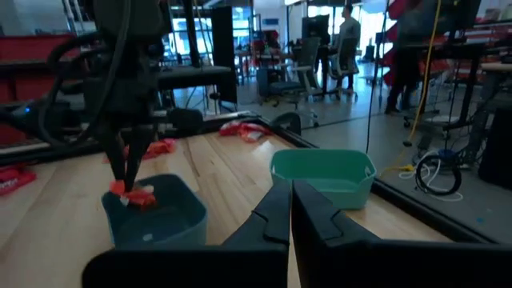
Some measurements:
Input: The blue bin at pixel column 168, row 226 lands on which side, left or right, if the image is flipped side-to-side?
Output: Right.
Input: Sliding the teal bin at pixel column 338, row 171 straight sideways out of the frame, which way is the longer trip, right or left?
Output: Left.
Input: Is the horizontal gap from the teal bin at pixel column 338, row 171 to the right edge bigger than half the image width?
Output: No.
